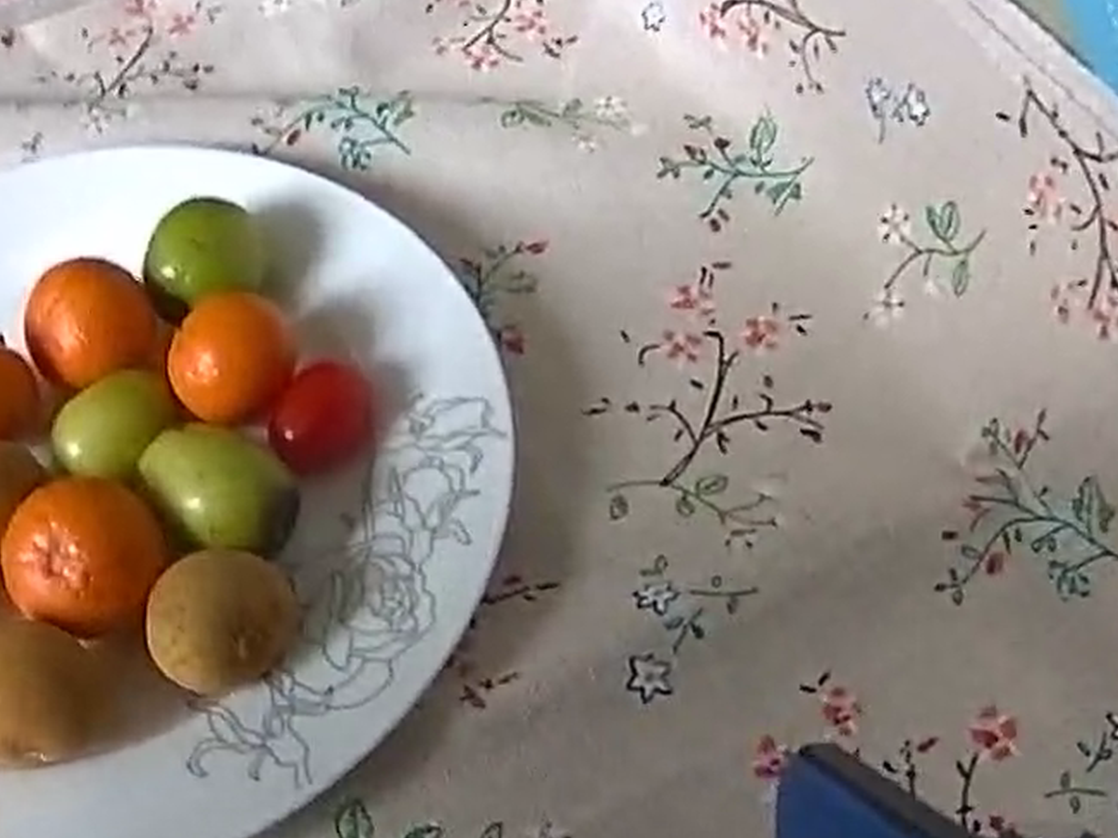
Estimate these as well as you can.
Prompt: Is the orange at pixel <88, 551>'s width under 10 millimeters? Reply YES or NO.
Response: NO

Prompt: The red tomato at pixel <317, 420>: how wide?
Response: 24 millimeters

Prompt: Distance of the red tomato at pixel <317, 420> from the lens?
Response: 274 millimeters

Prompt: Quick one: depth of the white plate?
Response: 262 millimeters

